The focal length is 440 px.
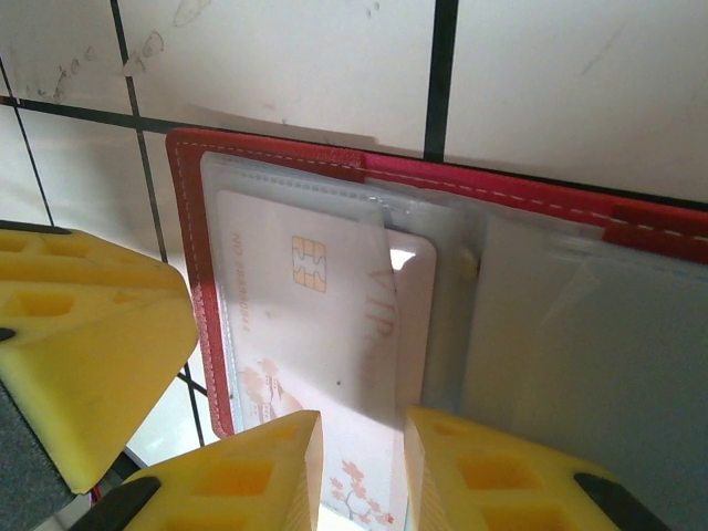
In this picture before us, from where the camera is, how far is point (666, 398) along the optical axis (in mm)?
62

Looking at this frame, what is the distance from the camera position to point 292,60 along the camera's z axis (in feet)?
0.289

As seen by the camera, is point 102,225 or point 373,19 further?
point 102,225

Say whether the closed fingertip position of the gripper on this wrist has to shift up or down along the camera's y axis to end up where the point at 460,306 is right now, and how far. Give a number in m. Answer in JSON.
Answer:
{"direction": "up", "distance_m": 0.028}

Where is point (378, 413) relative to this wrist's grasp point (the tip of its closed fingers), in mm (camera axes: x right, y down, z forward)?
(4, -3, 3)

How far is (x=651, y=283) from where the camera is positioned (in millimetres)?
58

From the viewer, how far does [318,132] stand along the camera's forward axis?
9.0 centimetres

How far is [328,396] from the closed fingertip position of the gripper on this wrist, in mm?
15

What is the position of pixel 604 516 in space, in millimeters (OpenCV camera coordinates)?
(31, 30, 53)

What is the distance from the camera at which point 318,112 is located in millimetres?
89

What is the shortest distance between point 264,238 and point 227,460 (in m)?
0.048

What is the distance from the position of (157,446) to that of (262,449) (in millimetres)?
194

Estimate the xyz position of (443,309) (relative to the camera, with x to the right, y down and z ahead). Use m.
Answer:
(0.016, 0.007, 0.078)

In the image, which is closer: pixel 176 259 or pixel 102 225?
pixel 176 259

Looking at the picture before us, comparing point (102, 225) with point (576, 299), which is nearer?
point (576, 299)

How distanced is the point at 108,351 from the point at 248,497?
4.4 centimetres

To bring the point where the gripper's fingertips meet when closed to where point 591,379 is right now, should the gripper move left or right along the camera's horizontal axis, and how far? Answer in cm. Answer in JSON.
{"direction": "right", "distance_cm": 3.5}

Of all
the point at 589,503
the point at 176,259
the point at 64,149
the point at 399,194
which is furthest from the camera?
the point at 64,149

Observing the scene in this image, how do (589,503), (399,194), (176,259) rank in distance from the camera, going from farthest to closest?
1. (176,259)
2. (399,194)
3. (589,503)

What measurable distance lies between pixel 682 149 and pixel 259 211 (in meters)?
0.076

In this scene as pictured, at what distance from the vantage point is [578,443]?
0.074 metres

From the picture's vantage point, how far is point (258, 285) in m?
0.106

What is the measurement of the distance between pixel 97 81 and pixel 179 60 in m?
0.047

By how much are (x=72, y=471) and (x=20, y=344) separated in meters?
0.028

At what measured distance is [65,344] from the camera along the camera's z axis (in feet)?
0.249

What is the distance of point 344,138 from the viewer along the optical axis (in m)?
0.087

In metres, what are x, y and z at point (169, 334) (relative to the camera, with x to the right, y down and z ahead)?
(-0.041, 0.014, 0.098)
